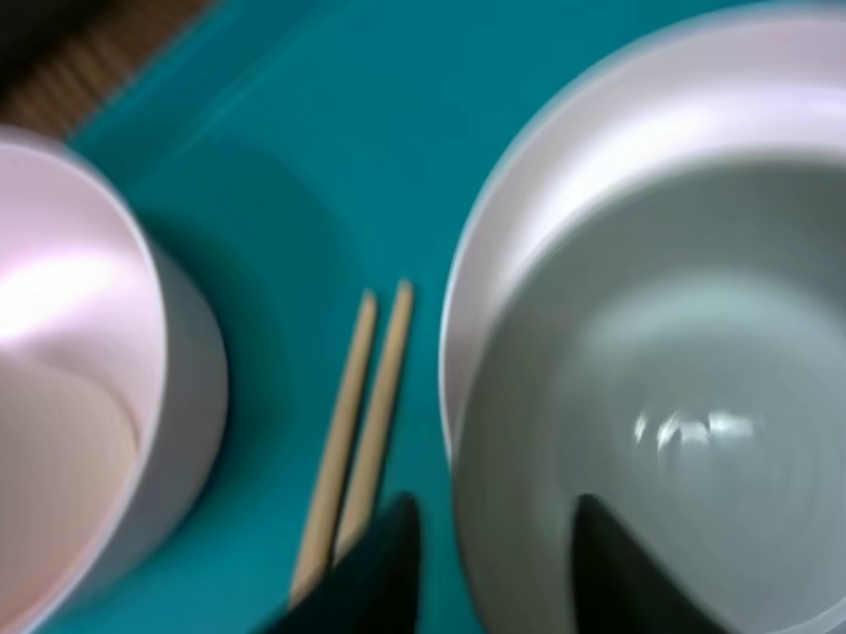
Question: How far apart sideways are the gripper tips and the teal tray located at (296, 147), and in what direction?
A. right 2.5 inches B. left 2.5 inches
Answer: B. left 2.5 inches

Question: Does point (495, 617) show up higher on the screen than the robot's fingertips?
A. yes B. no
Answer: B. no

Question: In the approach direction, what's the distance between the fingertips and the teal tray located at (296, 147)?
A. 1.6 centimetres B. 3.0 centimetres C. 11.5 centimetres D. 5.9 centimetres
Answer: C. 11.5 centimetres

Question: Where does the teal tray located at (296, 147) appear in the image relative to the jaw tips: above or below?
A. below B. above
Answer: B. above

